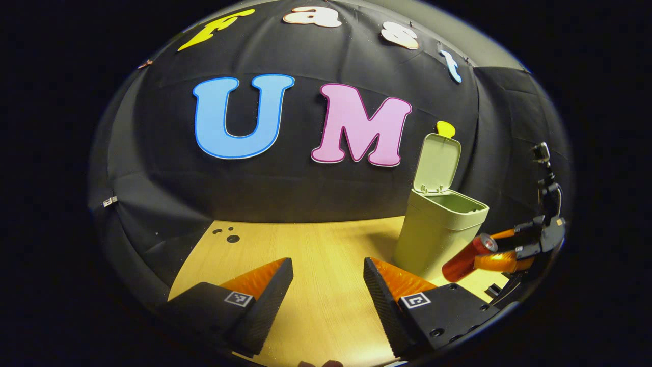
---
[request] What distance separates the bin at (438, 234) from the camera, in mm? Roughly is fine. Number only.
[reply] 309
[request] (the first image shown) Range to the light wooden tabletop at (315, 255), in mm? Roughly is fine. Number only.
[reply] 487
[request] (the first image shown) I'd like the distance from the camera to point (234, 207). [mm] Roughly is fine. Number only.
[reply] 548
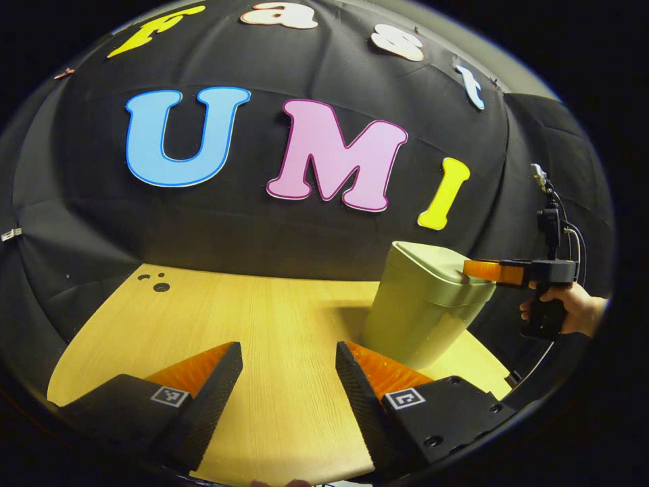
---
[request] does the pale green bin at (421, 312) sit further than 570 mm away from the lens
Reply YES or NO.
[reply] NO
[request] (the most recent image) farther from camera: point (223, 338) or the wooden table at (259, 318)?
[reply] wooden table at (259, 318)
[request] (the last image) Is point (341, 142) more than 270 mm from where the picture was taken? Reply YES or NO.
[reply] YES
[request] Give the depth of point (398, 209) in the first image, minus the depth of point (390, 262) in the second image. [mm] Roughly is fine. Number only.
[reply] 302
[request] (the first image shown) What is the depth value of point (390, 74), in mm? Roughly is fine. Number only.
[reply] 438
